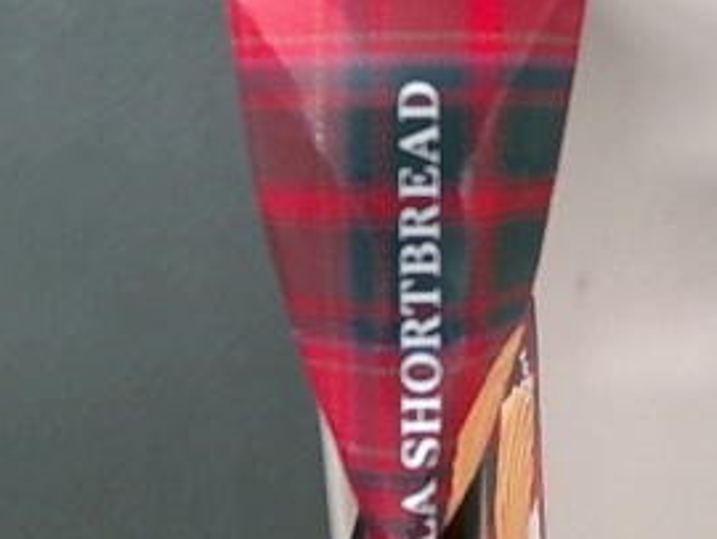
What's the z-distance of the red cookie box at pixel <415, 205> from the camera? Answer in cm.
11.0
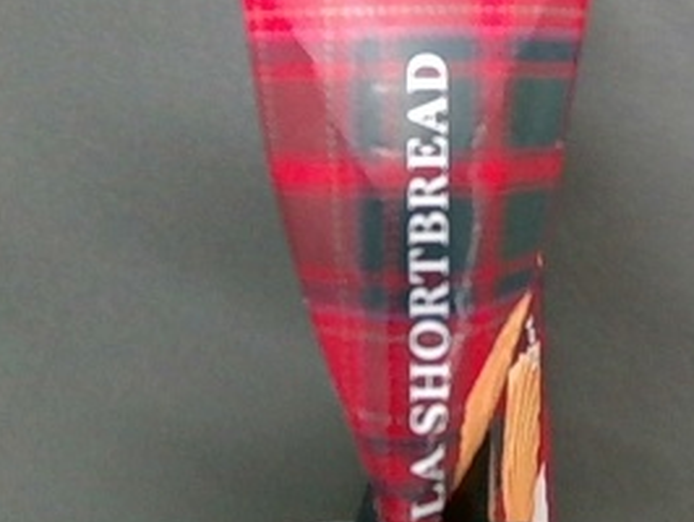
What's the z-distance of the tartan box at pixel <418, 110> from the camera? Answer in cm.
10.5
